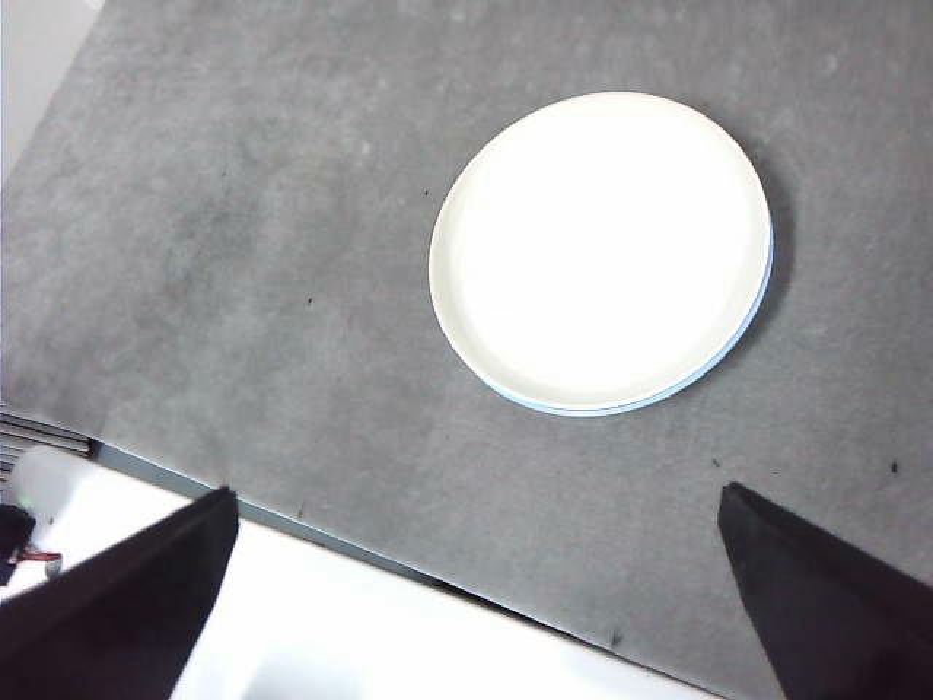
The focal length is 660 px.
Compute the distance along the gripper's forward axis from the finger tips to the white plate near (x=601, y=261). (Unit: cm)

30.0 centimeters.

gripper to the white plate: go left or go right?

Right.

